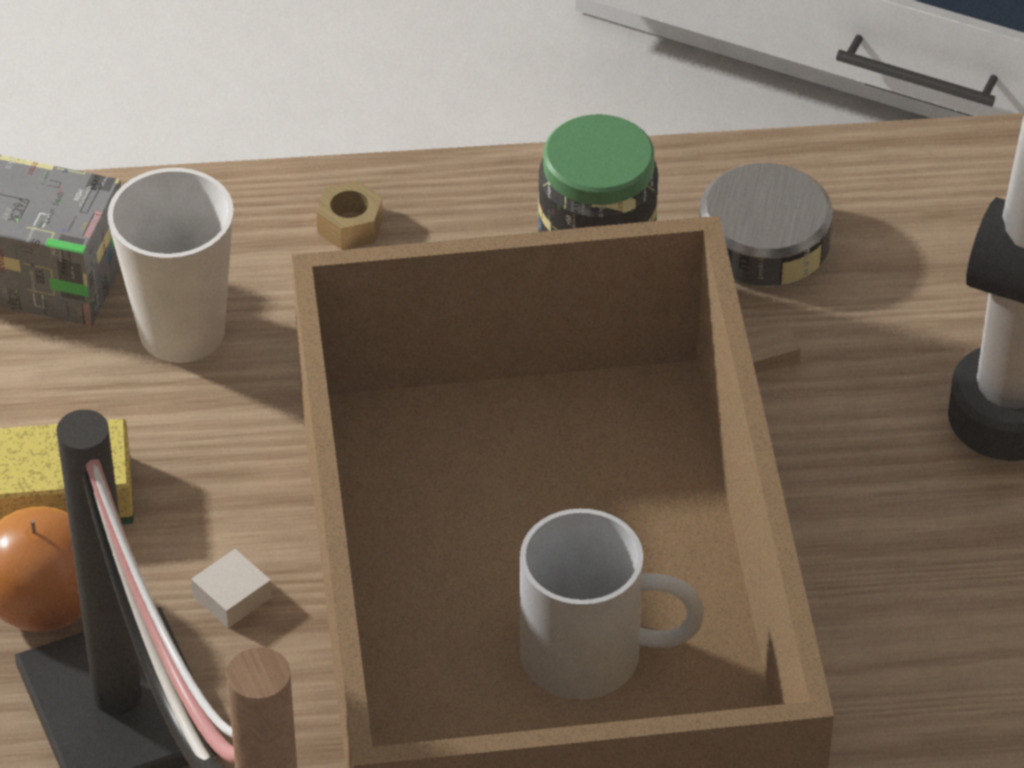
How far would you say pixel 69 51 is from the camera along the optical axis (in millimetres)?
3754

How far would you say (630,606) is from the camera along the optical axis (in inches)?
83.71

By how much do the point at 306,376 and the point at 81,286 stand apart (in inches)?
8.99

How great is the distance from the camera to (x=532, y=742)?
2.004 metres

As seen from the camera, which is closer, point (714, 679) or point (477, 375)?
point (714, 679)

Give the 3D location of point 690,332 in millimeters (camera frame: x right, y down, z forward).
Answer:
(111, -32, 2325)

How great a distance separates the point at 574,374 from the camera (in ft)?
7.668

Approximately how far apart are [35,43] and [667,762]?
190.4 centimetres

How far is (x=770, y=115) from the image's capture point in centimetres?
369.2

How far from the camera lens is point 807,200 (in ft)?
7.854

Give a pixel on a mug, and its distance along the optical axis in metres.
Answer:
[590,604], 2.103 metres

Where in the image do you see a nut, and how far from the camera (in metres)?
(349, 203), 2.429 metres

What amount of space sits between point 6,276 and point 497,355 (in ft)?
1.036

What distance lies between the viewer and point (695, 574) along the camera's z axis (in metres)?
2.231

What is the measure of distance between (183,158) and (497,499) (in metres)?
1.447

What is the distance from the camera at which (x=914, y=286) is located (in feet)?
7.846

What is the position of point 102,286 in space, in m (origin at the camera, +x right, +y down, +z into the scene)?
(-0.260, -0.062, 2.371)

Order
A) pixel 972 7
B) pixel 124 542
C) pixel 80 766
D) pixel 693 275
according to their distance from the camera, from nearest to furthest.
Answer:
pixel 124 542
pixel 80 766
pixel 693 275
pixel 972 7

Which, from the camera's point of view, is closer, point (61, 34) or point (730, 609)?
point (730, 609)
